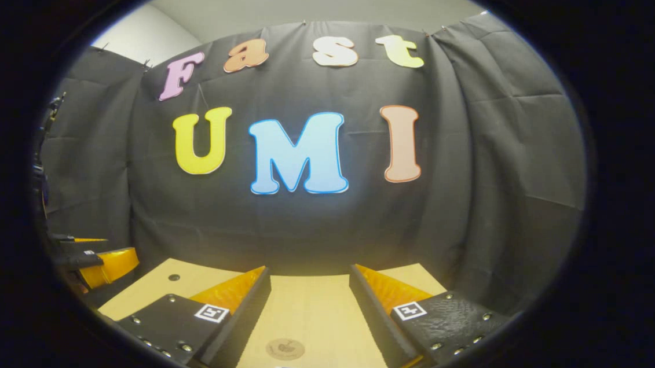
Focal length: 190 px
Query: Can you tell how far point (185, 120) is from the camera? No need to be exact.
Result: Approx. 63 centimetres
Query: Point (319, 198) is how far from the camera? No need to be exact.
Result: Approx. 68 centimetres
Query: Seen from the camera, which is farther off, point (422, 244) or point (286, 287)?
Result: Point (422, 244)
